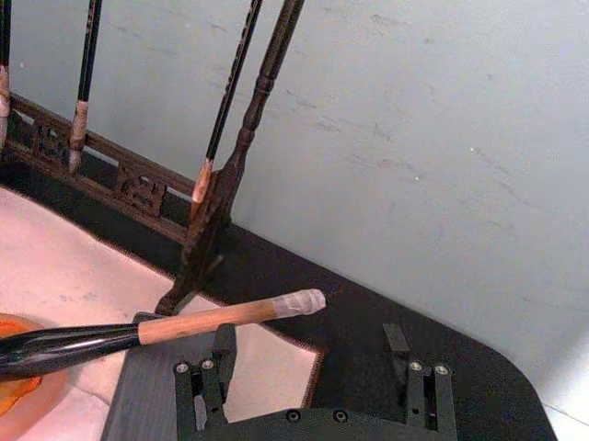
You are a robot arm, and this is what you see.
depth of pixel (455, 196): 40.6 cm.
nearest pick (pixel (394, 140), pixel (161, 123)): Pixel (394, 140).
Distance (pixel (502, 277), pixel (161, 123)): 46.5 cm.
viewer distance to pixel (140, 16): 43.1 cm.
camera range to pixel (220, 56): 42.2 cm.
